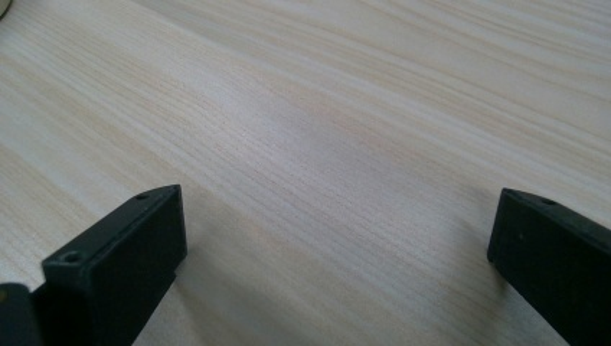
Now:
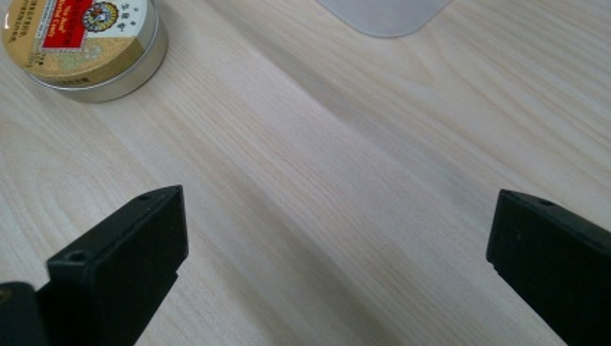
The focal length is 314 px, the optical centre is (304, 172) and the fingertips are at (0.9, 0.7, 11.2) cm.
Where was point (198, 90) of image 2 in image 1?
[47, 35]
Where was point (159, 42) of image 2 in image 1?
out of view
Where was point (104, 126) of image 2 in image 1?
out of view
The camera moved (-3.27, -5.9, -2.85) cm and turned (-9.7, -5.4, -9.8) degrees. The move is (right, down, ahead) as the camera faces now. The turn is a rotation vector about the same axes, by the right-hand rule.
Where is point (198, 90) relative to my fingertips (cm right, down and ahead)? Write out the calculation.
Same point in image 1: (47, 35)
Lens distortion: small
Corrected for the turn = (47, 35) rotated by (9.7, 5.4, 9.8) degrees = (102, -64)
Disparity in y = -64 - 90 = -154 px
Pixels from centre = -64 - 172 = -236 px
Depth = (focal length * move down - pixels from centre * move ahead) / disparity = (314 * (-5.9) - (-236) * (-2.85)) / (-154) = (-1852.6 - 672.6) / (-154) = -2525.2 / (-154) = 16.4 cm
Right of the camera = (x - centre x) * depth / focal length = (198 - 304) * 16.4 / 314 = -5.5 cm
Down from the camera = (y - centre y) * depth / focal length = (90 - 172) * 16.4 / 314 = -4.3 cm
Offset = (right, down, depth) - fingertips = (-5.5, -4.3, 16.4) - (0.9, 0.7, 11.2) = (-6.4, -5.0, 5.2) cm
Between the fingers? no
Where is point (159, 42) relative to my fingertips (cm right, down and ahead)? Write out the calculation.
Same point in image 1: out of view, so can't triangulate
Estimated depth ≈ 16.2 cm
Right of the camera ≈ -7.6 cm
Down from the camera ≈ -6.8 cm
Offset = (right, down, depth) - fingertips = (-7.6, -6.8, 16.2) - (0.9, 0.7, 11.2) = (-8.5, -7.5, 5.0) cm
Between the fingers? no
